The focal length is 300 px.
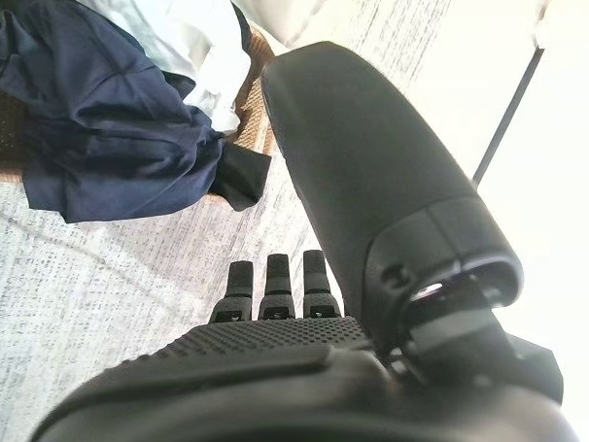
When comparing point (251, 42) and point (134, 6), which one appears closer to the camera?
point (134, 6)

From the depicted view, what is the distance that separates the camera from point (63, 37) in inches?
13.71

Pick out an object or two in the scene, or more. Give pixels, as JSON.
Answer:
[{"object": "navy garment", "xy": [106, 131]}]

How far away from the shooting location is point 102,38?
14.27 inches

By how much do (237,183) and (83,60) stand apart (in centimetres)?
37.0

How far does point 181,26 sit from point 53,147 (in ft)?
0.847

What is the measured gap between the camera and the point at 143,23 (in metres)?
0.381

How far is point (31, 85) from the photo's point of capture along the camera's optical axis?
1.220 ft

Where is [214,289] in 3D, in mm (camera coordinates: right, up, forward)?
(-272, -236, 1026)

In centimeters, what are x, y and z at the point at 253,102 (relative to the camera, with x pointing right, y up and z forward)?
(-9.4, 27.5, 68.0)

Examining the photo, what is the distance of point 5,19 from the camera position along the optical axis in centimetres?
33.3

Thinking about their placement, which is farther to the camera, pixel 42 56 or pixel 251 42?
pixel 251 42

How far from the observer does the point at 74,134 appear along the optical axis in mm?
439

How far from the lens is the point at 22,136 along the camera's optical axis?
42.5cm

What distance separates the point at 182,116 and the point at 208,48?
0.110 meters

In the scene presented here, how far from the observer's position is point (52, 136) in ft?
1.434

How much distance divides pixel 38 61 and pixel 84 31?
0.224 feet
